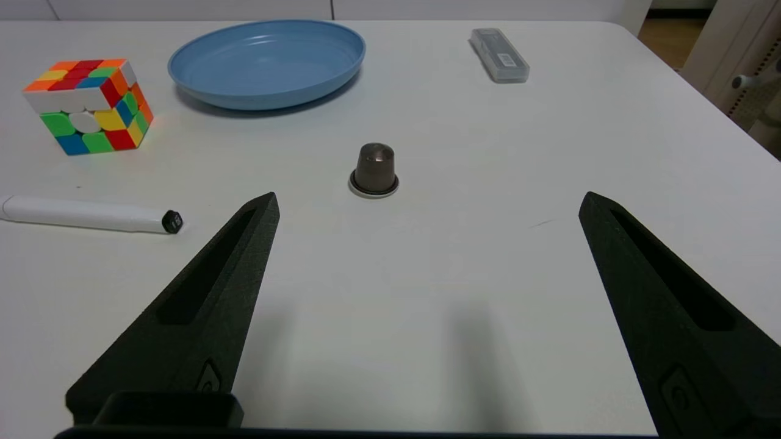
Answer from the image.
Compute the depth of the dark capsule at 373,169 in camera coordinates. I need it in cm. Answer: Close to 27.1cm.
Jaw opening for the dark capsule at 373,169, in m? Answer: Somewhere near 0.028m.
